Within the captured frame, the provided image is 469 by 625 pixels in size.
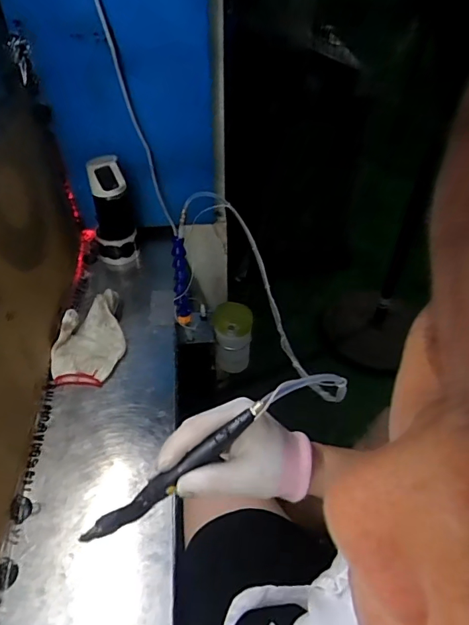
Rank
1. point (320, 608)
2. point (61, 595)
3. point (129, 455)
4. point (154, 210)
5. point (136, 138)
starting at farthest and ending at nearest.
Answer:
point (154, 210)
point (136, 138)
point (129, 455)
point (61, 595)
point (320, 608)

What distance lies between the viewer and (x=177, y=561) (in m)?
0.552

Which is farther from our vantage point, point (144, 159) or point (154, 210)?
point (154, 210)

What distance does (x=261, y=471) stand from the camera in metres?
0.348

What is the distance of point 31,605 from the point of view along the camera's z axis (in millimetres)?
502

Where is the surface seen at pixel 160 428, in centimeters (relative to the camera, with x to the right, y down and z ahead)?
(-10.7, 16.7, 66.5)

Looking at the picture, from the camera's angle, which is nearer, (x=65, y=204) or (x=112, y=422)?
(x=112, y=422)

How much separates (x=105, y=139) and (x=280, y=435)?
0.716 metres

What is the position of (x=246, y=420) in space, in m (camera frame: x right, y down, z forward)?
(0.008, 0.078, 0.334)

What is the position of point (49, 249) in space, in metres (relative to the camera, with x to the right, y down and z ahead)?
(-0.312, -0.107, 0.776)

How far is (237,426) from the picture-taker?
332mm

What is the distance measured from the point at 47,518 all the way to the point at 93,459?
3.56 inches

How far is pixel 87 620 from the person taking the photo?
19.49 inches

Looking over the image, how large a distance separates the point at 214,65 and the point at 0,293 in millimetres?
568

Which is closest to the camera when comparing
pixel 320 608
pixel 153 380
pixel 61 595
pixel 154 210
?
pixel 320 608

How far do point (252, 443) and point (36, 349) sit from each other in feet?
1.554

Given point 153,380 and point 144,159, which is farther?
point 144,159

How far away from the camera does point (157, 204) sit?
98.5cm

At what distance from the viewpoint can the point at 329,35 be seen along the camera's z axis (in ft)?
6.384

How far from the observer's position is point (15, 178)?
672 millimetres

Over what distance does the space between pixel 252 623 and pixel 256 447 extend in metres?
0.163

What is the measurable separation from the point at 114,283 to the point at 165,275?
105 mm

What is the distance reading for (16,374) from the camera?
63.0 centimetres
